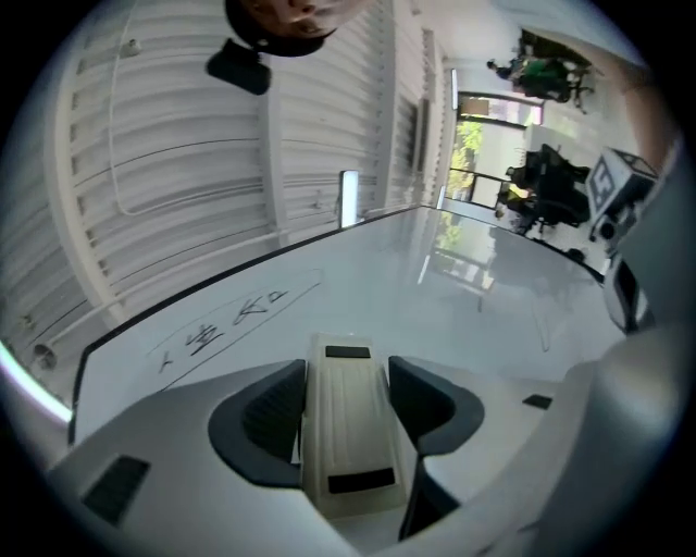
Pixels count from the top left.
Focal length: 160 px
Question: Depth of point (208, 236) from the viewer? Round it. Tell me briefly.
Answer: Maybe 102cm.

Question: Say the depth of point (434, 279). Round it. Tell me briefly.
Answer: Approximately 25cm.

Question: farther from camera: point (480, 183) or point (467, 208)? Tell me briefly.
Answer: Point (467, 208) is the farther one.

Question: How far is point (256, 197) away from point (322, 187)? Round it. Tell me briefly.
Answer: ~74cm

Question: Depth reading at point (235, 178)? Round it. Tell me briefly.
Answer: About 101cm.

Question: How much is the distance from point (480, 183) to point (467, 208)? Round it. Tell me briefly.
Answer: They're about 84cm apart.

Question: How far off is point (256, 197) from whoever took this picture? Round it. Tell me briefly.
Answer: 119cm, roughly.

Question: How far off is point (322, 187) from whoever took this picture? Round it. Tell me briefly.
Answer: Close to 165cm.

